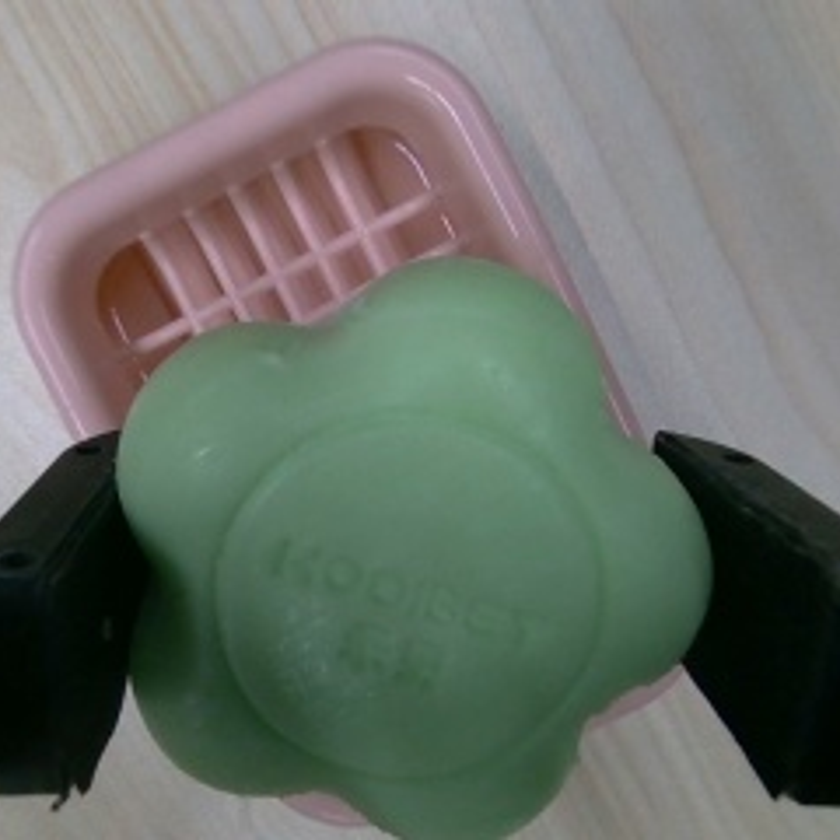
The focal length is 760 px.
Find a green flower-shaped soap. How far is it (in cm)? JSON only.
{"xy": [407, 565], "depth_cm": 6.5}
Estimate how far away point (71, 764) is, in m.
0.066
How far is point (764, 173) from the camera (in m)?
0.150
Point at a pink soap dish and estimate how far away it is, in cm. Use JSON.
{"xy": [285, 229], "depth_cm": 14.5}
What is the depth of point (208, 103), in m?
0.153
